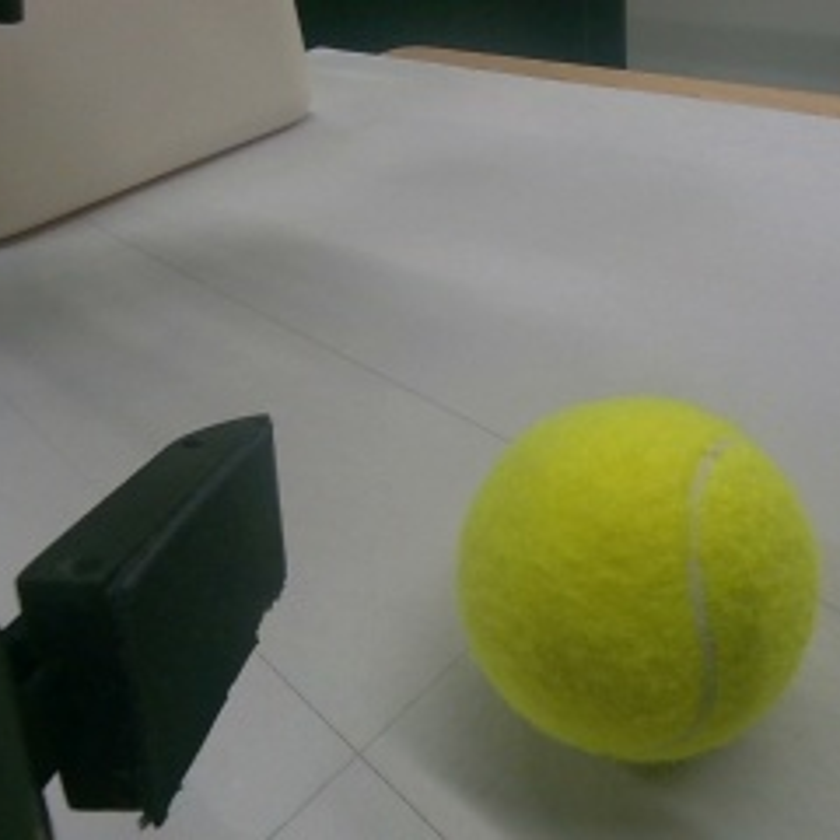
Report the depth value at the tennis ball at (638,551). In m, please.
Close to 0.117 m.
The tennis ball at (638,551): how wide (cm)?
My estimate is 6.2 cm.
